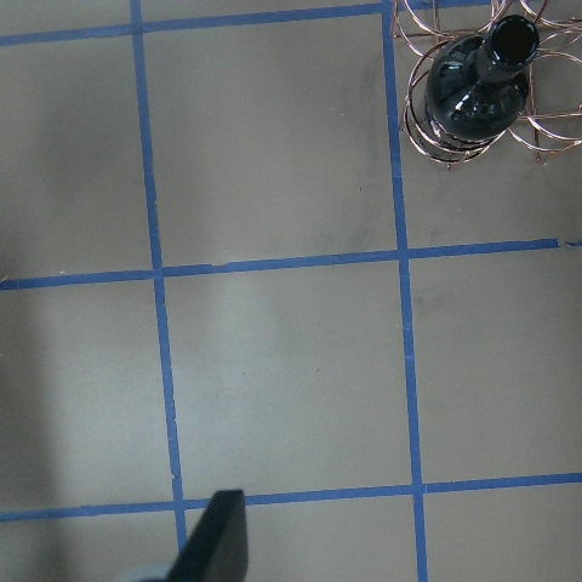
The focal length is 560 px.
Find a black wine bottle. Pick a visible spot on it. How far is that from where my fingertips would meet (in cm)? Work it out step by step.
Where the fingertips would meet: pixel (413, 498), depth ~ 16.0 cm
Black wine bottle: pixel (478, 81), depth ~ 35.5 cm
Forward = object depth - fingertip depth = 35.5 - 16.0 = 19.5 cm
Right of the fingertips ~ 5.4 cm
Down from the fingertips ~ -19.0 cm
Distance = sqrt(forward**2 + right**2 + down**2) = sqrt(19.5**2 + 5.4**2 + (-19.0)**2) = 27.8 cm
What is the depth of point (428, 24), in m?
0.539
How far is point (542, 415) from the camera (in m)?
0.564
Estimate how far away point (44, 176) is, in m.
0.551
